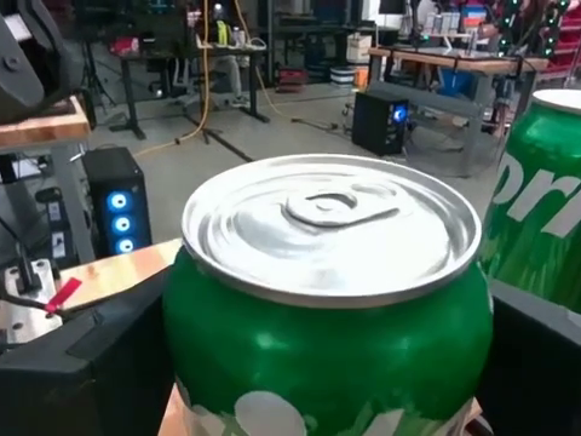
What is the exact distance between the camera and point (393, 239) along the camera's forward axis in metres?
0.074

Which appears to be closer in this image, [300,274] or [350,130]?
[300,274]

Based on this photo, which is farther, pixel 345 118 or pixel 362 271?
pixel 345 118

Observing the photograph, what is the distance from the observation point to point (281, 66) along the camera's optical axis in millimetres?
4794

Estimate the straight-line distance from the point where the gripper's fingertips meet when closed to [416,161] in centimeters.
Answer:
332.7

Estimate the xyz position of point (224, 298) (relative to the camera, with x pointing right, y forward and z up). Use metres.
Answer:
(-0.011, 0.067, -0.014)

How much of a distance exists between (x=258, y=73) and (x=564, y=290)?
470.5 centimetres

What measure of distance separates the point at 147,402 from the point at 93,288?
480mm

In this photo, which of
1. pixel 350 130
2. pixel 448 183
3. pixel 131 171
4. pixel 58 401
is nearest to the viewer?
pixel 58 401

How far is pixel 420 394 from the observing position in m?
0.066

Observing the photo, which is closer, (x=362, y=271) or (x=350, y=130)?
(x=362, y=271)

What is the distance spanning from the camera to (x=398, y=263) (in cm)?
6.9

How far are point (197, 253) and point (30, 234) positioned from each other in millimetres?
2115

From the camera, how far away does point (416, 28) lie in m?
3.122

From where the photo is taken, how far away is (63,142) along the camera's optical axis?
1.186 m

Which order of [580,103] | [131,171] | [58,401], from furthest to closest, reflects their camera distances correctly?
1. [131,171]
2. [580,103]
3. [58,401]

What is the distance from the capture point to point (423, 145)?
3.511 meters

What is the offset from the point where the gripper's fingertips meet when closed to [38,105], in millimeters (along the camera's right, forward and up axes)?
(-117, 56, 65)

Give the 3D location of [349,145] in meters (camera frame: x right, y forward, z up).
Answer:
(0.522, 3.504, 0.641)

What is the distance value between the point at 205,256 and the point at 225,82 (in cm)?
468.5

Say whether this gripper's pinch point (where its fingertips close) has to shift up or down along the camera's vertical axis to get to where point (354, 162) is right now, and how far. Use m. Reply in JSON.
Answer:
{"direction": "up", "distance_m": 0.031}

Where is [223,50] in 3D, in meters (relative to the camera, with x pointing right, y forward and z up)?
(-0.621, 3.616, 1.553)

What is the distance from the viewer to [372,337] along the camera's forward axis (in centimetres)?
6.3

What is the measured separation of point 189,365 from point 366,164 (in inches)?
2.36

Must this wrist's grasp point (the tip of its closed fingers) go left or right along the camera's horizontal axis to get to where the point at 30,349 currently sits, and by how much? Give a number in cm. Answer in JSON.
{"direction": "left", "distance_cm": 5.0}

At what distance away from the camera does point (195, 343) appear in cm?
6.9

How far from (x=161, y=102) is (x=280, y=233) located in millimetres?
4731
